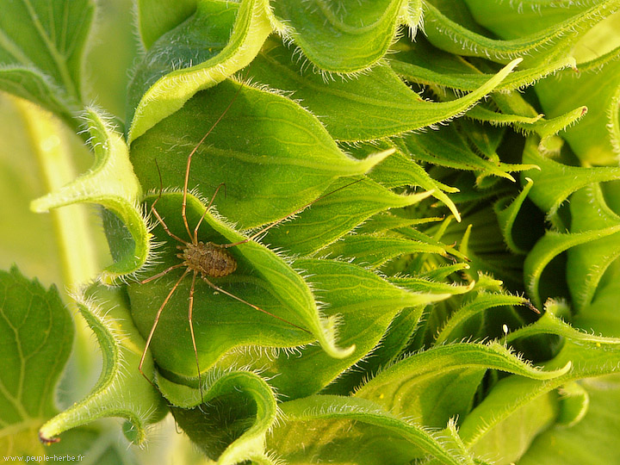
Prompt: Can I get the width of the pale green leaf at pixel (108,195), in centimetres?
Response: 1.1 cm.

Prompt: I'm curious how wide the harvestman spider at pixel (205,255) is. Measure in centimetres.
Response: 2.2 cm.

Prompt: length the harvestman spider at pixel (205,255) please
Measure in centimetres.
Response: 3.4 cm.

